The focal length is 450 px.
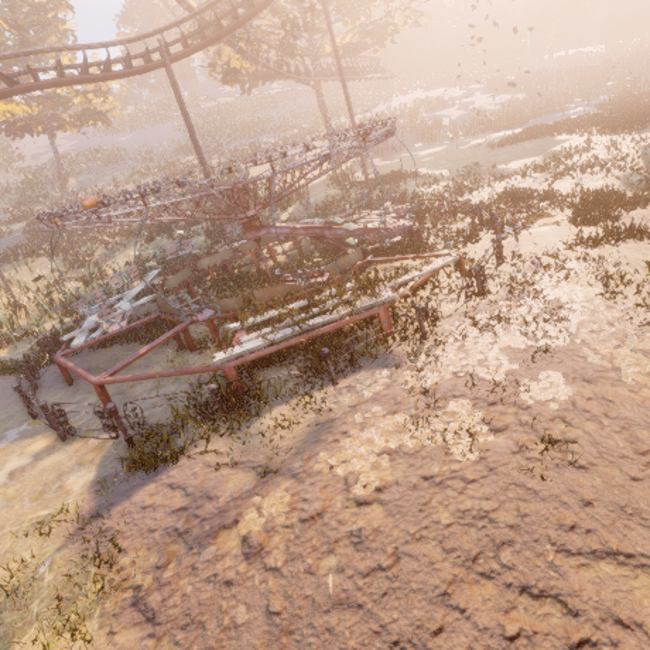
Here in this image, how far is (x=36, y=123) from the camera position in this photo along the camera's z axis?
112 ft

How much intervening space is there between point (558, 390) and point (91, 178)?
50.6 metres

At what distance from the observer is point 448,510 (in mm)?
5169

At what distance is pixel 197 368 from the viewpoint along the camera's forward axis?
29.7 ft

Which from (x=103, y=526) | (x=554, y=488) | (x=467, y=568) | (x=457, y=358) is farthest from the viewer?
(x=457, y=358)

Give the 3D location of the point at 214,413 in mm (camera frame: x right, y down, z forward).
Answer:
(-1954, 1554, 8588)

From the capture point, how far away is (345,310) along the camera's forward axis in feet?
30.3

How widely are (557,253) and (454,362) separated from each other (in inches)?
194

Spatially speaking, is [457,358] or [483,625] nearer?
[483,625]

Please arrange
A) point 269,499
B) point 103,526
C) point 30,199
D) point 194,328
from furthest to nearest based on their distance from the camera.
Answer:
point 30,199, point 194,328, point 103,526, point 269,499

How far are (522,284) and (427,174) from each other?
16.0 metres

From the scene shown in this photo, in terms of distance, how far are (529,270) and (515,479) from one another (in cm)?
640

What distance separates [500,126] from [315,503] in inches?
1367

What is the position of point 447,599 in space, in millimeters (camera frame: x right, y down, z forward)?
(1220, 2662, 4567)

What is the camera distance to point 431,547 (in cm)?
491

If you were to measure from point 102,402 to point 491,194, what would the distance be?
15575 millimetres

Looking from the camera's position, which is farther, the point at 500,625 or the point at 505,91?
the point at 505,91

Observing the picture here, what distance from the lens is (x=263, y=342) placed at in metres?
8.99

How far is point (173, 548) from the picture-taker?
6.12 metres

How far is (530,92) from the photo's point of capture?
40965 mm

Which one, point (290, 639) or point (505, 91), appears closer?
point (290, 639)

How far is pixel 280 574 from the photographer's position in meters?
5.24

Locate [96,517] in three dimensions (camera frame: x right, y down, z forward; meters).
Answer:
(-3.18, 2.68, 7.01)
